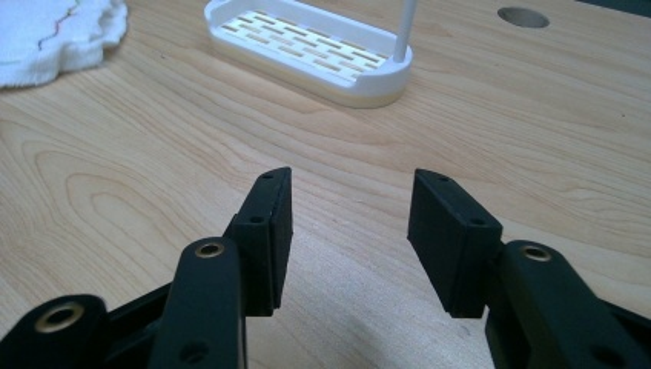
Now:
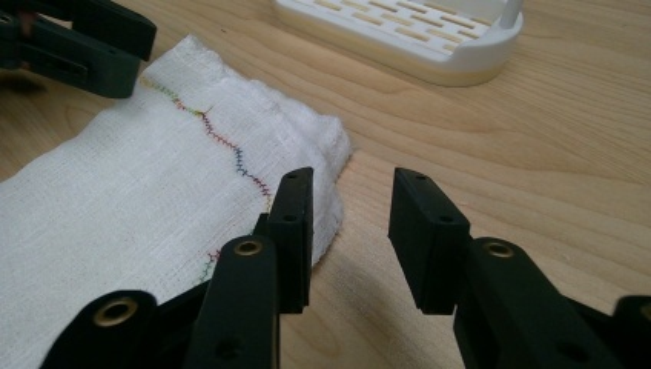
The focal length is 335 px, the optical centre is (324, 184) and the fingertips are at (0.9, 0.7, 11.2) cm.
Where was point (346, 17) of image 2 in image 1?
[272, 49]
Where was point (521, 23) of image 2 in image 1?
[410, 59]
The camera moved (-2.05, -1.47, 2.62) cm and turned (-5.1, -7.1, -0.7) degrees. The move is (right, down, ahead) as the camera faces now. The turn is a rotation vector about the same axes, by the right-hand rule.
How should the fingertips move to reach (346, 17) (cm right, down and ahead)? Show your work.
Match in image 1: (272, 49)
Lens distortion: small
With the camera's turn undone = (272, 49) rotated by (5.1, 7.1, 0.7) degrees = (315, 14)
Disparity in x = 315 - 346 = -31 px
Pixels from centre = 315 - 324 = -9 px
Depth = (focal length * move right - pixels from centre * move ahead) / disparity = (335 * (-2.05) - (-9) * 2.62) / (-31) = (-686.75 - (-23.58)) / (-31) = -663.17 / (-31) = 21.4 cm
Right of the camera = (x - centre x) * depth / focal length = (346 - 324) * 21.4 / 335 = 1.4 cm
Down from the camera = (y - centre y) * depth / focal length = (17 - 184) * 21.4 / 335 = -10.7 cm
From the fingertips = (right, down, depth) - fingertips = (1.4, -10.7, 21.4) - (0.9, 0.7, 11.2) = (0.5, -11.4, 10.2) cm
Would closing now pinch that exact spot? no
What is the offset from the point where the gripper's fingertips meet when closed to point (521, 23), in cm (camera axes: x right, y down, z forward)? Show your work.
Match in image 1: (410, 59)
Lens distortion: small
With the camera's turn undone = (410, 59) rotated by (5.1, 7.1, 0.7) degrees = (462, 19)
Disparity in x = 462 - 521 = -59 px
Pixels from centre = 462 - 324 = 138 px
Depth = (focal length * move right - pixels from centre * move ahead) / disparity = (335 * (-2.05) - 138 * 2.62) / (-59) = (-686.75 - 361.56) / (-59) = -1048.31 / (-59) = 17.8 cm
Right of the camera = (x - centre x) * depth / focal length = (521 - 324) * 17.8 / 335 = 10.5 cm
Down from the camera = (y - centre y) * depth / focal length = (23 - 184) * 17.8 / 335 = -8.6 cm
From the fingertips = (right, down, depth) - fingertips = (10.5, -8.6, 17.8) - (0.9, 0.7, 11.2) = (9.6, -9.3, 6.6) cm
Would closing now pinch that exact spot? no
